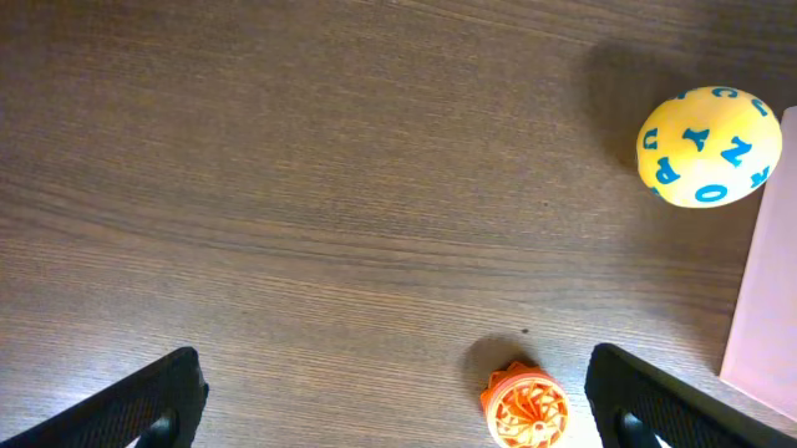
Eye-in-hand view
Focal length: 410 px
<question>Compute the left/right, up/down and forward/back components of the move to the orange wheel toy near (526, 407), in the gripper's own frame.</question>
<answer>7.7 cm right, 13.5 cm down, 10.0 cm forward</answer>
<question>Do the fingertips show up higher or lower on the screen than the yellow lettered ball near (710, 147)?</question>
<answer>lower</answer>
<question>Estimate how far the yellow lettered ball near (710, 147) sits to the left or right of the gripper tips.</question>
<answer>15.6 cm right</answer>
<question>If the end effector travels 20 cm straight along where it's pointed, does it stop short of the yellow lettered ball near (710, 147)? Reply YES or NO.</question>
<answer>NO</answer>
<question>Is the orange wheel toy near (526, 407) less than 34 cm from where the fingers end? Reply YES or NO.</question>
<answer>YES</answer>
